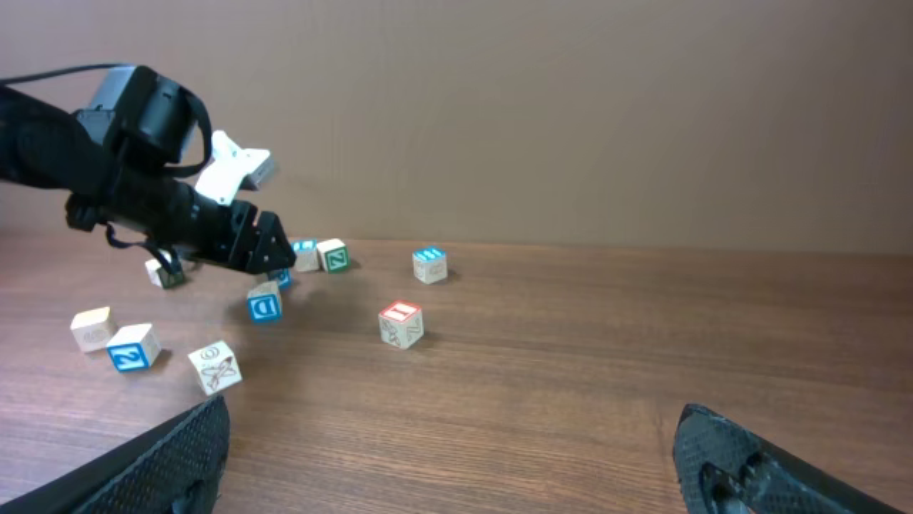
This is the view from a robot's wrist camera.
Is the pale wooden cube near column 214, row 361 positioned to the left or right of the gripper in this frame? left
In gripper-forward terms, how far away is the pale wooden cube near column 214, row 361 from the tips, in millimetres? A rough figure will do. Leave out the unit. 233
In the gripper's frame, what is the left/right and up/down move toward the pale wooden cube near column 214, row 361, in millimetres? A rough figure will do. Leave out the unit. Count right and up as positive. [-196, -164]
